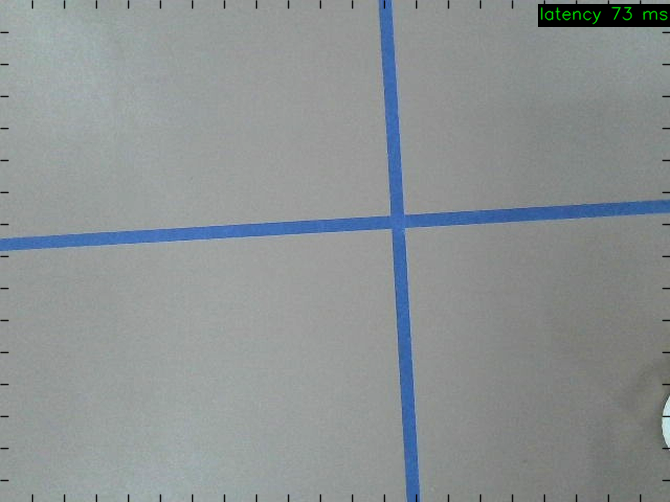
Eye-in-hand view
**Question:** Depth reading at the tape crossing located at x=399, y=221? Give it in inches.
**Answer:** 14.4 inches.

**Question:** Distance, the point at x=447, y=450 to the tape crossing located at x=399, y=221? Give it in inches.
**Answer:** 6.9 inches.

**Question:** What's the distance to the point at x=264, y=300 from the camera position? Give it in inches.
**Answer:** 14.7 inches.

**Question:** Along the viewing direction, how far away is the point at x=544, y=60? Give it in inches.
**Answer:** 14.2 inches.

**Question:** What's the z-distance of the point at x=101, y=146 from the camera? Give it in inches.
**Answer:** 15.1 inches.

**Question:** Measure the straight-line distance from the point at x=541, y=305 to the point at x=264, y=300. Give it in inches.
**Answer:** 8.2 inches.

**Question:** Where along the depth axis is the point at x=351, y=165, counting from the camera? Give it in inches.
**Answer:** 14.6 inches.

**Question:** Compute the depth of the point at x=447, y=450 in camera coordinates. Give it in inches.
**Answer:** 14.3 inches.

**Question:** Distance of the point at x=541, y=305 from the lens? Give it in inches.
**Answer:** 14.1 inches.

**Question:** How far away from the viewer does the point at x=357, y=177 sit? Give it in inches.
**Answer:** 14.5 inches.

